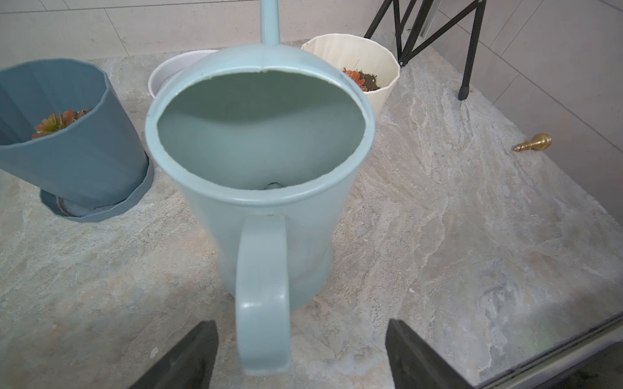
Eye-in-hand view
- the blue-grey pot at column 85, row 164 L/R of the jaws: left
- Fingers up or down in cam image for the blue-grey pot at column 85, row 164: up
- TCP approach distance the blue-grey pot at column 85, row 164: 0.158 m
